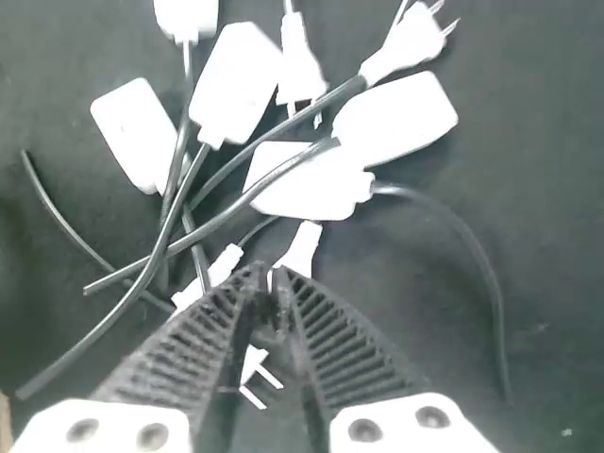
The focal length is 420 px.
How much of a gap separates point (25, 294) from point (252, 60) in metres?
0.153

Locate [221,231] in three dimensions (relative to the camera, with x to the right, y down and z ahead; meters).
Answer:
(-0.043, 0.002, 0.204)

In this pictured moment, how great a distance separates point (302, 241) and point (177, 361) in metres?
0.112

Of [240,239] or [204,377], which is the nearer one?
[204,377]

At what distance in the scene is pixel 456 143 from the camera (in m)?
0.205

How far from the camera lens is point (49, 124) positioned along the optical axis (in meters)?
0.210

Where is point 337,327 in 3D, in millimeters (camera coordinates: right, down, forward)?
(6, 24, 102)

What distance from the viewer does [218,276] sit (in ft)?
0.643

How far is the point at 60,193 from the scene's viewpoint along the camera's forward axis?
0.206 meters

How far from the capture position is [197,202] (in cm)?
20.4

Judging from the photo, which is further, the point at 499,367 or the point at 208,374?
the point at 499,367

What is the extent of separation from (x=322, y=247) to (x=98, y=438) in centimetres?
13.9

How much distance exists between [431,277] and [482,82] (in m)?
0.099

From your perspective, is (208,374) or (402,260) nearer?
(208,374)

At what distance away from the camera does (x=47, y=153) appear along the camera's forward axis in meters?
0.208

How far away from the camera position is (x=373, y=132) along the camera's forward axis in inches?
7.40

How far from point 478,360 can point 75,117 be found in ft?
0.736

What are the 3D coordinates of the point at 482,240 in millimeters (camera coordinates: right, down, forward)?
(80, 6, 200)

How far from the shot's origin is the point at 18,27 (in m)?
0.217

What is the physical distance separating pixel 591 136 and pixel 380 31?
11.4 centimetres

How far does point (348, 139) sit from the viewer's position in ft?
0.617
